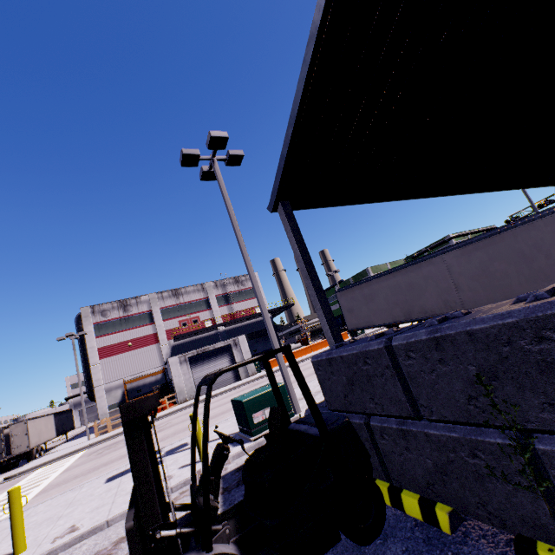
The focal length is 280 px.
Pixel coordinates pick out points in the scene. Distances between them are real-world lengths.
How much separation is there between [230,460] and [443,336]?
6.40m

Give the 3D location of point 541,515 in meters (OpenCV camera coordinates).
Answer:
(2.19, 1.97, 2.30)

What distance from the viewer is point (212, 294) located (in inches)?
1671

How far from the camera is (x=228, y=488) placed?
5461 mm

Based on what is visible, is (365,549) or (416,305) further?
(416,305)

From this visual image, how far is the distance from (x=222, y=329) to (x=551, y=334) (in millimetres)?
41081

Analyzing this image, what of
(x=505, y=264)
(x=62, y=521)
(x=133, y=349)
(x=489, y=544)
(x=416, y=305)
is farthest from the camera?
(x=133, y=349)

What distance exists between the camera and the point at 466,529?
8.86 ft

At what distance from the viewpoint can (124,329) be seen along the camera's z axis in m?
36.5

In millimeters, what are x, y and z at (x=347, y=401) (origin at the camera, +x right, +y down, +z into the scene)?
(1084, 1919, 4309)

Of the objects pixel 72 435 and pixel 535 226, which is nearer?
pixel 535 226

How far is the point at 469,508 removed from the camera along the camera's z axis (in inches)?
112

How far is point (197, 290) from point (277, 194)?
37.6 metres

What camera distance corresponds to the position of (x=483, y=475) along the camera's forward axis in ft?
8.72

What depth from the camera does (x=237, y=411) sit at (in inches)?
328

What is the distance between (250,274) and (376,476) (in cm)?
680

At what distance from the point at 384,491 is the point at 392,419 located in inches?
34.1

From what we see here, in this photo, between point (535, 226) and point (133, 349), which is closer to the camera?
point (535, 226)

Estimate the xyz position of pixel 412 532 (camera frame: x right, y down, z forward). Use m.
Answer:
(1.41, 2.66, 2.90)

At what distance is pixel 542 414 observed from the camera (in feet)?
7.07

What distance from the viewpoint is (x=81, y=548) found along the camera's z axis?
5152mm

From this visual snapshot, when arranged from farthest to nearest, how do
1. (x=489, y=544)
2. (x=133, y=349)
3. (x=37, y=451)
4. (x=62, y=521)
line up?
(x=133, y=349) → (x=37, y=451) → (x=62, y=521) → (x=489, y=544)

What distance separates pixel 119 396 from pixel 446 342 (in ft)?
131
